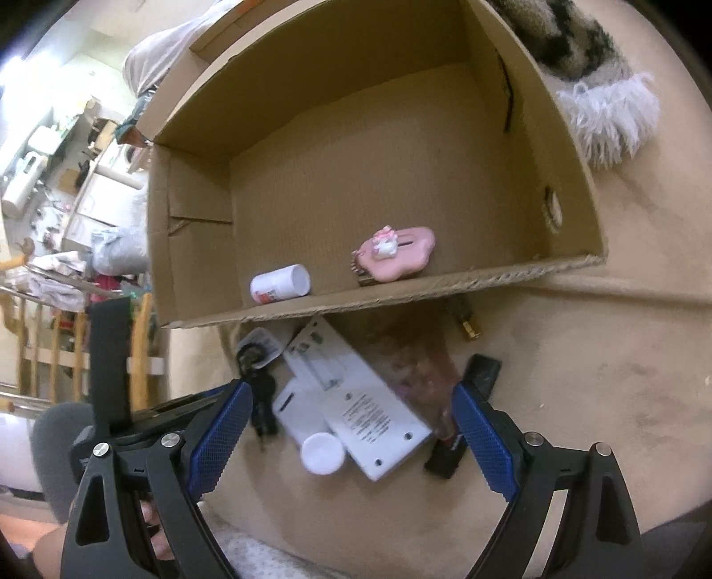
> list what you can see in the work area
A cardboard container, a small white cylinder, a pink item with a figure on it, a flat white piece with printed text, a few dark items and a fringed fabric.
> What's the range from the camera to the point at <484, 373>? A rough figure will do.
15 cm
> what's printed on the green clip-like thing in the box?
The clip-like thing in the box is pink, not green, and it has a small white and pink figure on it.
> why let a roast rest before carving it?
Resting lets the juices settle back into the meat so less runs out when you slice it.
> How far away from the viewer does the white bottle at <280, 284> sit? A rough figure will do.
21 cm
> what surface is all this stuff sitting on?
a light brown, tan surface
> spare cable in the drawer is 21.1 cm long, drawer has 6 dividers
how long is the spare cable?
21.1 cm
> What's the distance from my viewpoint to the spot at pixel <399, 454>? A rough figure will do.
13 cm
